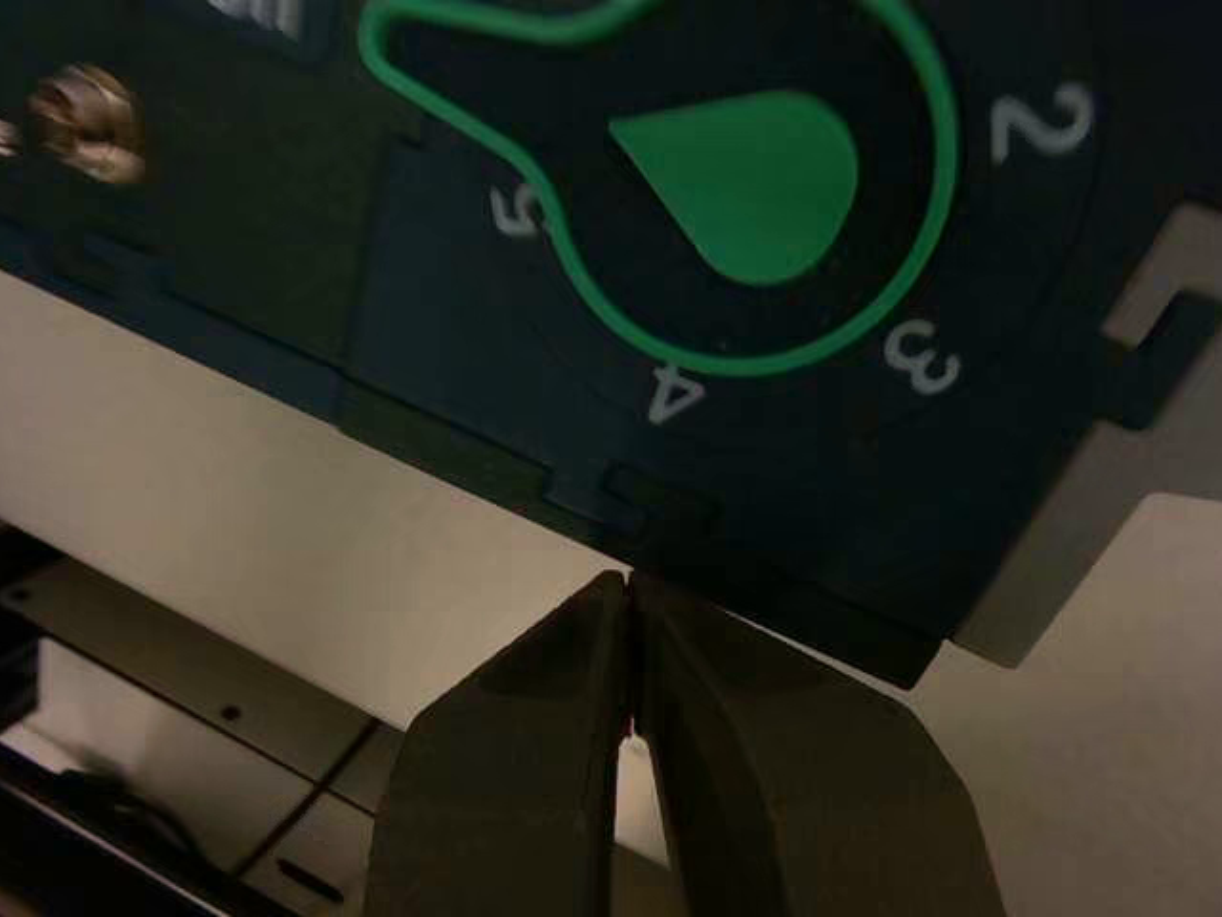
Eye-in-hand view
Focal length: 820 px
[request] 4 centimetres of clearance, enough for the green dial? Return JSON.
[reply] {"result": true}
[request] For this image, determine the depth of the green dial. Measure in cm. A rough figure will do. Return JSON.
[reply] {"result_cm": 8}
